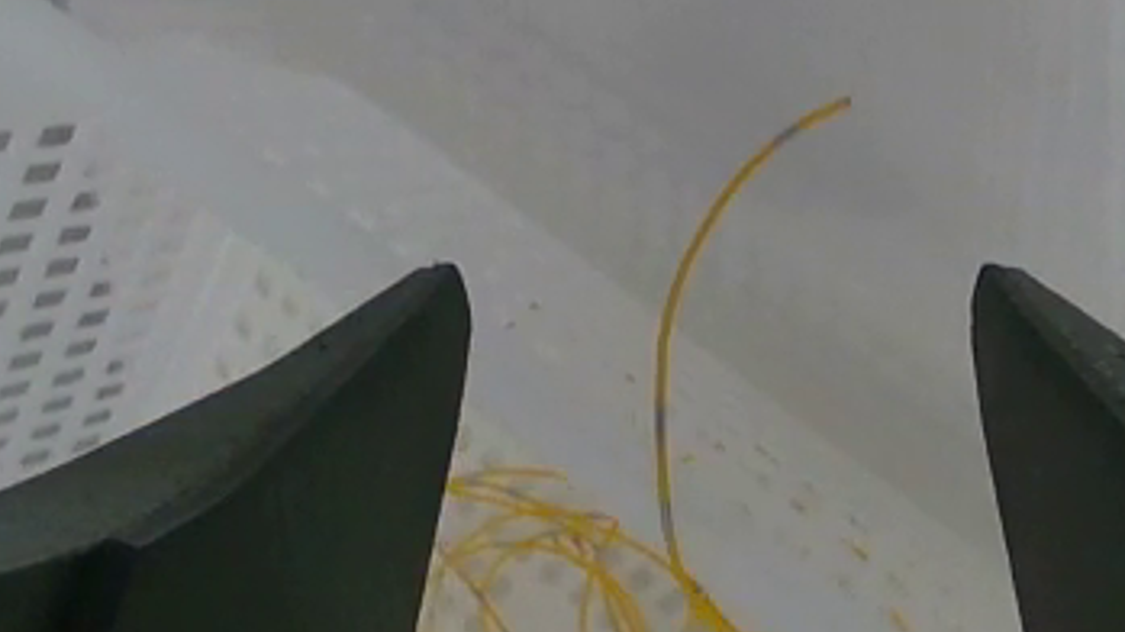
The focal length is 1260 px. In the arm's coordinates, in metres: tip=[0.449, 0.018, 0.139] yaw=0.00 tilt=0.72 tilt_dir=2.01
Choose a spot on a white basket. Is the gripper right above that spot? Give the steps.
White basket: pixel (24, 233)
Going straight down, the gripper lands at: (883, 106)
Gap right in the image ≈ -0.175 m
Gap up in the image ≈ -0.030 m
Image right, in the arm's axes = (cos(yaw), sin(yaw)) = (cos(0.00), sin(0.00)) = (1.000, 0.000)
Image up, in the arm's axes = (-sin(yaw), cos(yaw)) = (0.000, 1.000)
Move = gap right × image right + gap up × image up = -0.175 × (1.000, 0.000) + (-0.030) × (0.000, 1.000) = (-0.175, -0.030) m
Goal = tip + move = (0.449, 0.018) + (-0.175, -0.030) = (0.274, -0.012) m
Length of the move = √((-0.175)² + (-0.030)²) = 0.178 m
Lined up (within 0.02 m)? 0.178 ≥ 0.02, so no
